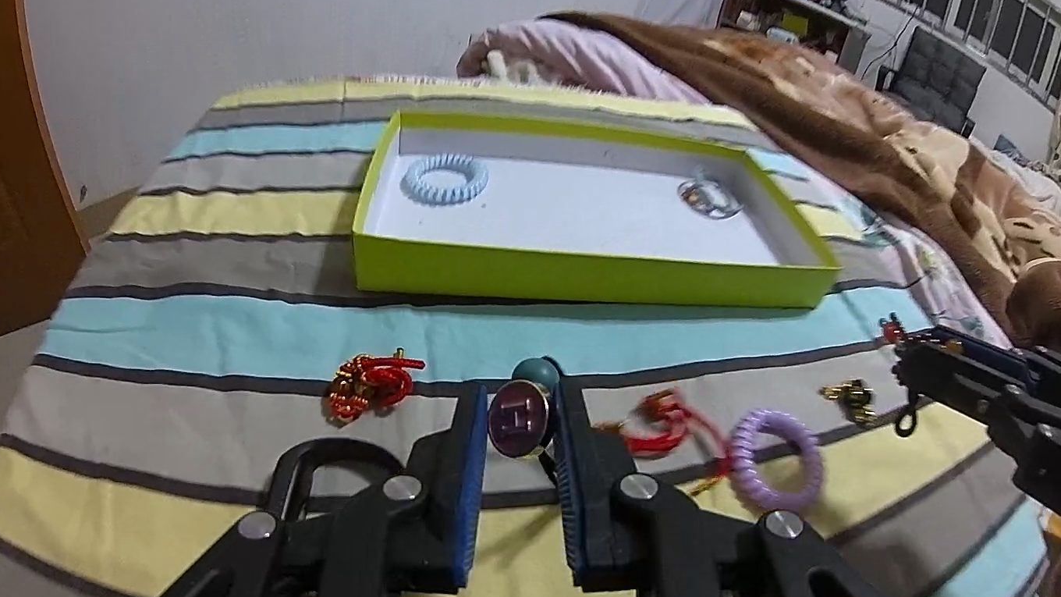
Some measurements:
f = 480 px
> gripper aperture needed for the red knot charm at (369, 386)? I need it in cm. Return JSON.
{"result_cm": 2.4}
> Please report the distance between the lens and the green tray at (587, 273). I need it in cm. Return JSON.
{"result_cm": 22.4}
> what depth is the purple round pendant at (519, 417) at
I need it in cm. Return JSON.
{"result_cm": 10.8}
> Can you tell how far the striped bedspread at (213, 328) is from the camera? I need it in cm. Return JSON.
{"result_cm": 19.2}
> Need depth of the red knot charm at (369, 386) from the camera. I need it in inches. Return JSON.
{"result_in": 7.0}
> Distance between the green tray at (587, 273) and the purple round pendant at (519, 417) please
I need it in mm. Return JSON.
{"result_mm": 125}
